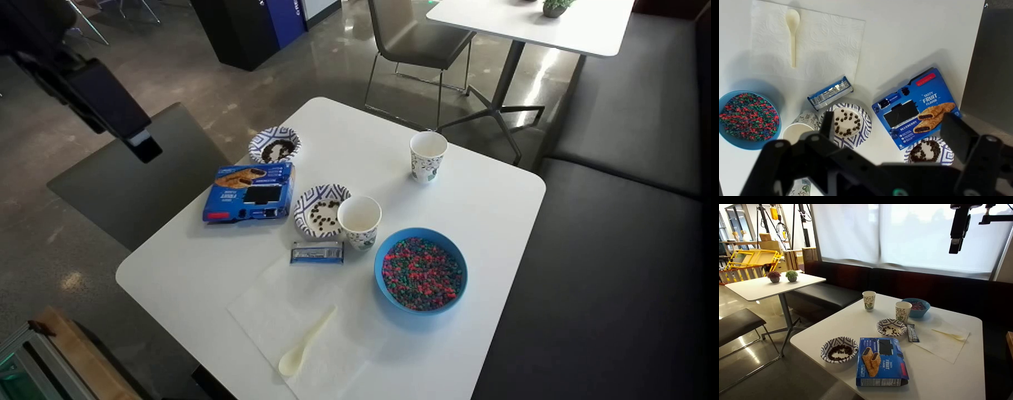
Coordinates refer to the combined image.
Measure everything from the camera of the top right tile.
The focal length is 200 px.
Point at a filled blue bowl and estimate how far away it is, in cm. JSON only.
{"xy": [739, 144], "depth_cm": 55.9}
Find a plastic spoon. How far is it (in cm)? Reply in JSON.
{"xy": [793, 36], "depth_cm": 50.9}
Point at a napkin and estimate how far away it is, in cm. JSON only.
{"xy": [829, 46], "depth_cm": 52.2}
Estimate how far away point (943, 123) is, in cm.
15.8
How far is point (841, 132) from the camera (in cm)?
61.3
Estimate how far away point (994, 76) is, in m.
1.03
